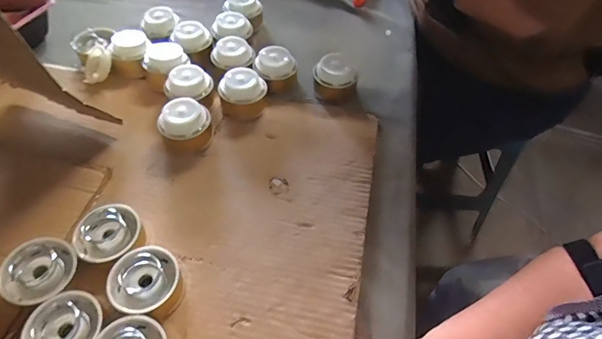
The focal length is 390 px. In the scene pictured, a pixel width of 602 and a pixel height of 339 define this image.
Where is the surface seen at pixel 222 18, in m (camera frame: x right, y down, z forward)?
(-0.123, -0.238, 0.620)

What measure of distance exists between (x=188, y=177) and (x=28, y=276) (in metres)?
0.194

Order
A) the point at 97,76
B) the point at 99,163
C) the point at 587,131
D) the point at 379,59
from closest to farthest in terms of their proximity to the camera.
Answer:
the point at 99,163 < the point at 97,76 < the point at 379,59 < the point at 587,131

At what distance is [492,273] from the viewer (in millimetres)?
733

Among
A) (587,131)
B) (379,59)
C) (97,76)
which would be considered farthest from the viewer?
(587,131)

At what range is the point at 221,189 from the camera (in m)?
0.491

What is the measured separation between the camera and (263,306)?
0.404m

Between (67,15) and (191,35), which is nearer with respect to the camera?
(191,35)

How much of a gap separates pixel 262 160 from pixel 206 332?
0.225m

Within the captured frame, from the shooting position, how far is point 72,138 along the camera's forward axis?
1.724 feet

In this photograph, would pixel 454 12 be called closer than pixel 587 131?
Yes

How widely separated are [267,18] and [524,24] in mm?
428

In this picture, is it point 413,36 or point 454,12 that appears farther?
point 413,36

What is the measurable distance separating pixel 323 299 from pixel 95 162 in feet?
1.107

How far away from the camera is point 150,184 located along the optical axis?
491 millimetres

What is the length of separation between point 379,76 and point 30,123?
509mm

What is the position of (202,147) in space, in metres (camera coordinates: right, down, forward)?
(-0.133, -0.029, 0.528)

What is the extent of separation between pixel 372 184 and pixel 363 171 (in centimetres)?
2.1

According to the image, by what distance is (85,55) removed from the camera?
60.3 centimetres

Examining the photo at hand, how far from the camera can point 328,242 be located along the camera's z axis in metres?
0.448

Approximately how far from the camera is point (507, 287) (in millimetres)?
348

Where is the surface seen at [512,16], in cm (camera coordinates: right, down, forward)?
(26.3, -19.1, 48.9)

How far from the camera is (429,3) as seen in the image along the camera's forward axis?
1.897 ft
